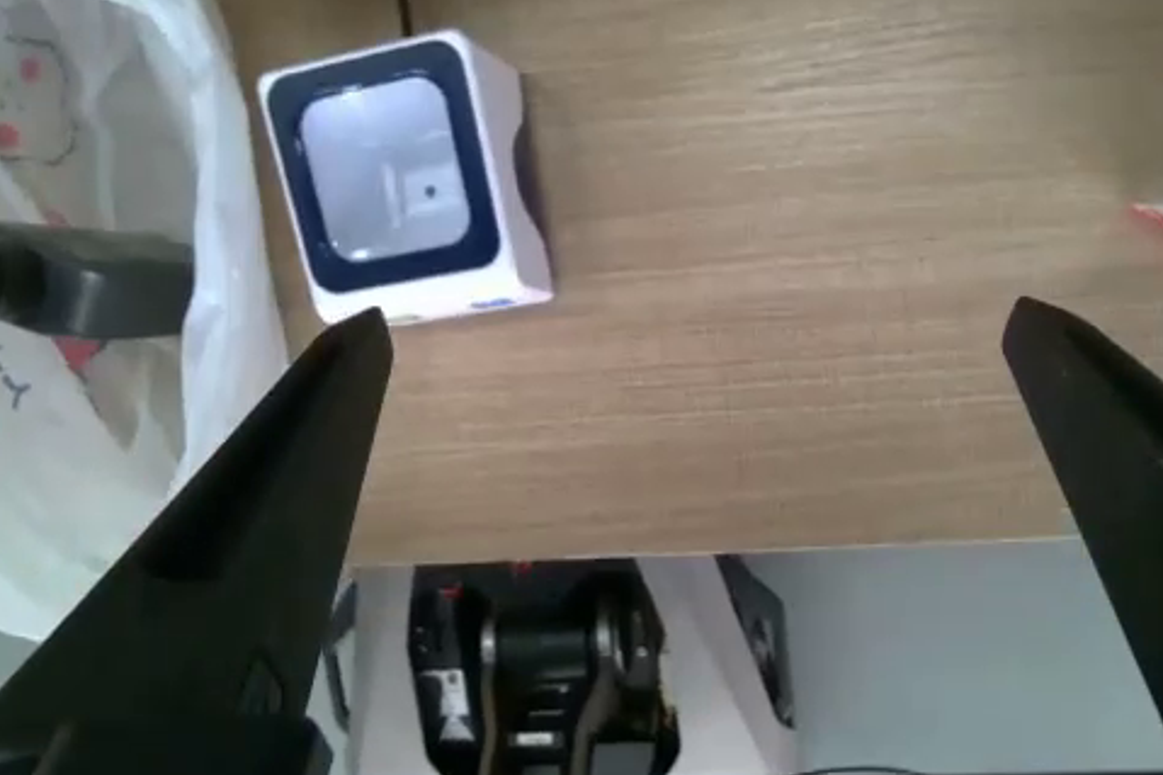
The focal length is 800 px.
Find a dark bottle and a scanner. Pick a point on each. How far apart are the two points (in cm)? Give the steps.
Dark bottle: pixel (64, 283), depth ~ 31.7 cm
Scanner: pixel (396, 176), depth ~ 31.4 cm
Offset in the image plane ~ 14.0 cm
Depth offset = 31.7 - 31.4 = 0.3 cm
Total distance = sqrt(offset in the image plane**2 + depth offset**2) = sqrt(14.0**2 + 0.3**2) = 14.0 cm
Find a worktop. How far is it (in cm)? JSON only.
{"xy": [831, 227], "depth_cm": 34.8}
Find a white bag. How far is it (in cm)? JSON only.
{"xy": [3, 496], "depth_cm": 36.0}
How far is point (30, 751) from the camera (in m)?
0.062
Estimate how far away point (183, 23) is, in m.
0.324
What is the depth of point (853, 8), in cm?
34.1
